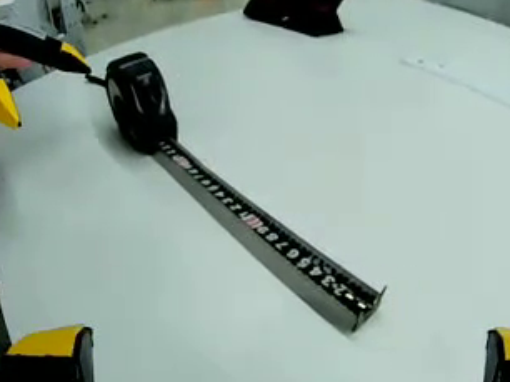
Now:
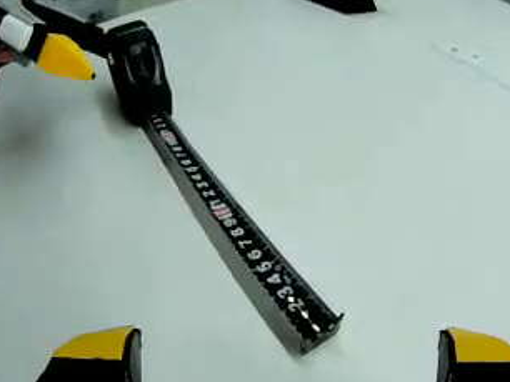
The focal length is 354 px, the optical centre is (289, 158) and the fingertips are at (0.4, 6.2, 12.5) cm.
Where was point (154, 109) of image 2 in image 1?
[161, 136]
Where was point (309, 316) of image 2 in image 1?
[354, 296]
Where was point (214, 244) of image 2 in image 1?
[249, 249]
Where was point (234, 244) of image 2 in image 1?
[272, 247]
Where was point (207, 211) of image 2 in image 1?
[238, 222]
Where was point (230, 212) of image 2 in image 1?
[260, 221]
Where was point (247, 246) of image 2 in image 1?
[284, 247]
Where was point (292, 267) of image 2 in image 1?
[330, 259]
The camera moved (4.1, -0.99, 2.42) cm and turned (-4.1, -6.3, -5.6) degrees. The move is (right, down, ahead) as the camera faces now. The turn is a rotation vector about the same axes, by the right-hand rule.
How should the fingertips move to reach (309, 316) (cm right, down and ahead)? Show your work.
In image 1: (354, 296)
Lens distortion: significant, but it mostly cancels in the depth
Without the rotation = (354, 296) rotated by (4.1, 6.3, 5.6) degrees = (380, 278)
Disparity in x = 380 - 309 = 71 px
Pixels from centre = 380 - 289 = 91 px
Depth = (focal length * move right - pixels from centre * move ahead) / disparity = (354 * 4.1 - 91 * 2.42) / 71 = (1451.4 - 220.22) / 71 = 1231.18 / 71 = 17.3 cm
Right of the camera ≈ 1.1 cm
Down from the camera ≈ 8.3 cm
Offset = (right, down, depth) - fingertips = (1.1, 8.3, 17.3) - (0.4, 6.2, 12.5) = (0.7, 2.1, 4.8) cm
Between the fingers? no
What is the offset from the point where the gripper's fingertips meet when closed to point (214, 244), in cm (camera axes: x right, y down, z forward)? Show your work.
In image 1: (249, 249)
Lens distortion: small
Without the rotation = (249, 249) rotated by (4.1, 6.3, 5.6) degrees = (281, 220)
Disparity in x = 281 - 214 = 67 px
Pixels from centre = 281 - 289 = -8 px
Depth = (focal length * move right - pixels from centre * move ahead) / disparity = (354 * 4.1 - (-8) * 2.42) / 67 = (1451.4 - (-19.36)) / 67 = 1470.76 / 67 = 22.0 cm
Right of the camera ≈ -4.8 cm
Down from the camera ≈ 5.5 cm
Offset = (right, down, depth) - fingertips = (-4.8, 5.5, 22.0) - (0.4, 6.2, 12.5) = (-5.2, -0.7, 9.5) cm
Between the fingers? no
